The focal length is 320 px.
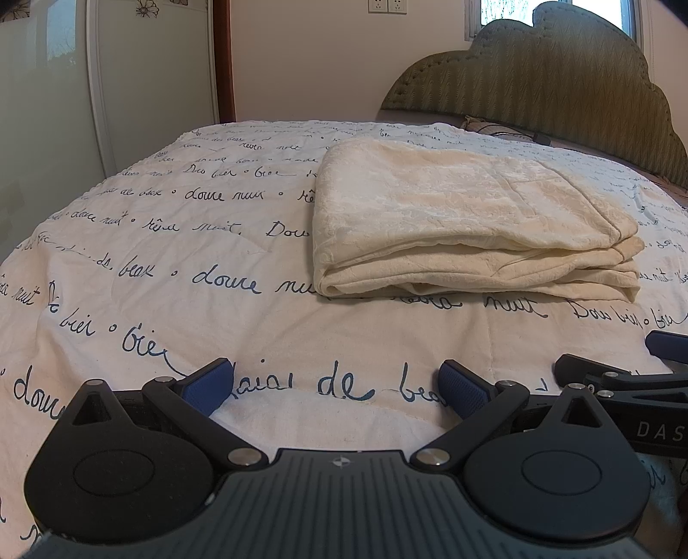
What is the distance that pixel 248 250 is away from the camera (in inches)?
8.83

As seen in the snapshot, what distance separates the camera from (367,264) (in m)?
0.174

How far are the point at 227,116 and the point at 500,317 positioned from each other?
5.476ft

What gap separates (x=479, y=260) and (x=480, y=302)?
26 millimetres

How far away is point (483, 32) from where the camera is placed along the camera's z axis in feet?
3.326

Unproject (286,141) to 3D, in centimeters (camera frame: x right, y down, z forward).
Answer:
(-9.2, -25.2, 50.7)

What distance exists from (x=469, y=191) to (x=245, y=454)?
0.257 m

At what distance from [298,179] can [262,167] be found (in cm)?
7.7

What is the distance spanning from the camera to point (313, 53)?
122.2cm

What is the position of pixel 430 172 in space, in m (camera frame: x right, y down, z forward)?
(0.086, -0.110, 0.282)

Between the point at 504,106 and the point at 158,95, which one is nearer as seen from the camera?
the point at 158,95

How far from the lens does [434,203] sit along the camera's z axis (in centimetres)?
23.4

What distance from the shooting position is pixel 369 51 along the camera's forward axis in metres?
1.192

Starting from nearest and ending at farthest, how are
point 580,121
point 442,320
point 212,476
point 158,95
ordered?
point 212,476 < point 442,320 < point 158,95 < point 580,121

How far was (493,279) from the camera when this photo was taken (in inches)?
6.67

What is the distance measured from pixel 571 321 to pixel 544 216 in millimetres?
88

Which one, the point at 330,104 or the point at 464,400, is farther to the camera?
the point at 330,104

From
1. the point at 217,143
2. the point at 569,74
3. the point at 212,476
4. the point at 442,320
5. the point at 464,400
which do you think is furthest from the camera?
the point at 569,74

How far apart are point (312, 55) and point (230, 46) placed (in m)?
0.435

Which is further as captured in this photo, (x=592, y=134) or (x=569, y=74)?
(x=592, y=134)

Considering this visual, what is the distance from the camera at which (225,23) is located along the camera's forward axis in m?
1.098

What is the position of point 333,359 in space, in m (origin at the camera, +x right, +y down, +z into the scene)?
(-0.003, 0.034, 0.151)

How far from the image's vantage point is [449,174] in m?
0.278
